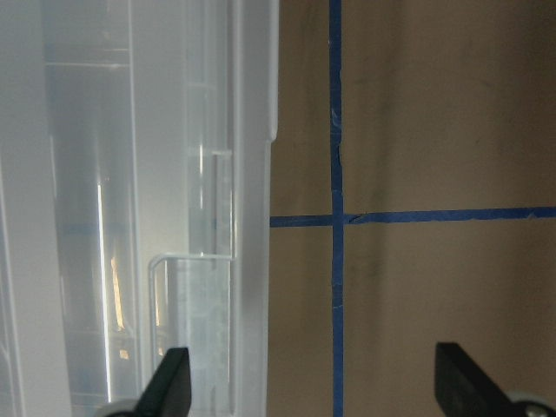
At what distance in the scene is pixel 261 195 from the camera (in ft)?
0.60

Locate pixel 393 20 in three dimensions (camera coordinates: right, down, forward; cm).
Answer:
(9.3, -15.5, 33.3)

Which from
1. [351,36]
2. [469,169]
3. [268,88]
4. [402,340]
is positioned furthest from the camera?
[402,340]

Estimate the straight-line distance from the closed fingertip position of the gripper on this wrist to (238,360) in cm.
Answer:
5.1

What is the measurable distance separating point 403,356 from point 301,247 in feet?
0.49

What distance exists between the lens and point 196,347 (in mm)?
210

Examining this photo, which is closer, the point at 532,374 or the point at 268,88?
the point at 268,88

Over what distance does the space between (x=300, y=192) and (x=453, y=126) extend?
0.14 meters

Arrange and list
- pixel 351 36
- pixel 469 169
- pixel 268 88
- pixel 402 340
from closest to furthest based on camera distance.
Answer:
pixel 268 88 < pixel 351 36 < pixel 469 169 < pixel 402 340

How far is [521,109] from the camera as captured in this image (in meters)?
0.35

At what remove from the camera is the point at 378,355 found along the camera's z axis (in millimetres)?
388

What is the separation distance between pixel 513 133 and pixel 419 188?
0.09 meters

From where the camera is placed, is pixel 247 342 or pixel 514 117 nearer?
pixel 247 342

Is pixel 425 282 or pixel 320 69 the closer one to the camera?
pixel 320 69

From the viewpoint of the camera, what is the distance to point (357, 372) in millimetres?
391

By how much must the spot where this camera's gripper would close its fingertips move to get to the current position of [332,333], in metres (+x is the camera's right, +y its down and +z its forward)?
(0.038, 0.060, 0.223)

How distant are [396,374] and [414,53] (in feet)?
0.97

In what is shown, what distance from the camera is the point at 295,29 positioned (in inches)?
13.12

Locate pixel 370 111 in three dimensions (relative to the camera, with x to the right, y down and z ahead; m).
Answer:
(0.078, -0.083, 0.346)

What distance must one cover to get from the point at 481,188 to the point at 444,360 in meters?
0.27

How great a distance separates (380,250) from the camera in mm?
369

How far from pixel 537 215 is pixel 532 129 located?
7.8cm

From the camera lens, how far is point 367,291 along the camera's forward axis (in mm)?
376

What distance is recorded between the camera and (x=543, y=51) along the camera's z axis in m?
0.34

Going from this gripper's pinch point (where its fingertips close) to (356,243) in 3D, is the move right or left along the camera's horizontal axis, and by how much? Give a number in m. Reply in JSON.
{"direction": "right", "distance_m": 0.058}

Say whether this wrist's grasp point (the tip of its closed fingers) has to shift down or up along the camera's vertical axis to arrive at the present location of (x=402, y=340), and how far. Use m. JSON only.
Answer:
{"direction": "down", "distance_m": 0.069}

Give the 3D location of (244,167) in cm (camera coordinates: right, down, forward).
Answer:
(-1.6, -1.8, 18.0)
